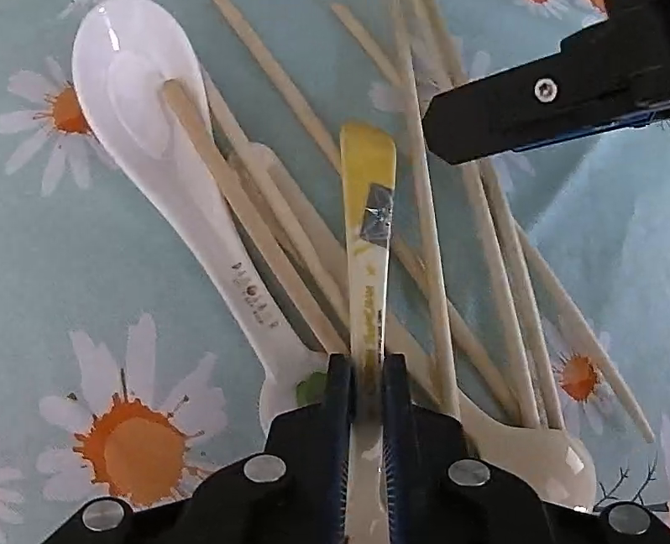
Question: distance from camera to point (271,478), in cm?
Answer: About 7.6 cm from the camera.

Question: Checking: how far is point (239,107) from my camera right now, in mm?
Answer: The camera is 156 mm from point (239,107).

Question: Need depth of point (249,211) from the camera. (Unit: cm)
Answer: Its depth is about 14.0 cm.

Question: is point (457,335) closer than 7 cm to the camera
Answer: no

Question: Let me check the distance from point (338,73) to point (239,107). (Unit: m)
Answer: Close to 0.037 m.

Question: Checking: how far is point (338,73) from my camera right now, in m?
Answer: Close to 0.168 m.

